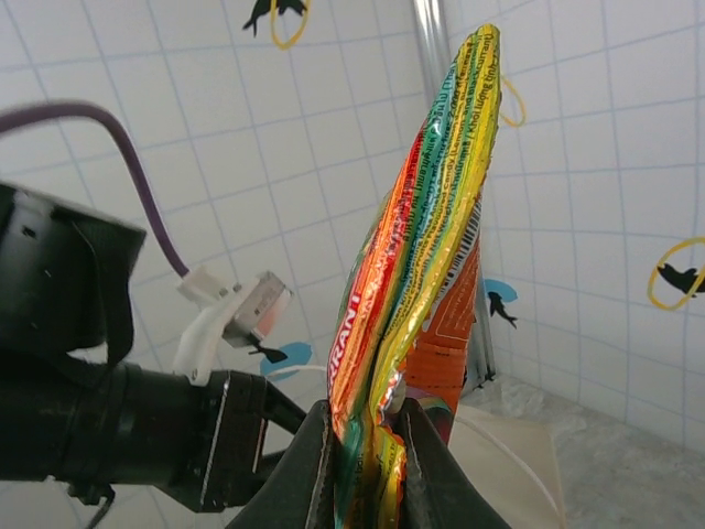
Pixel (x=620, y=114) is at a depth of 51.5 cm.
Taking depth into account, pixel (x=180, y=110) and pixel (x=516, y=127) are 46.4 cm apart.
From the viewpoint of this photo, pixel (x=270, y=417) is 24.3 cm away.
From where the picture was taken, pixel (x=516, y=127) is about 63.5 cm away.
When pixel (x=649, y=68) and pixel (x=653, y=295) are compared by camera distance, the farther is pixel (x=653, y=295).
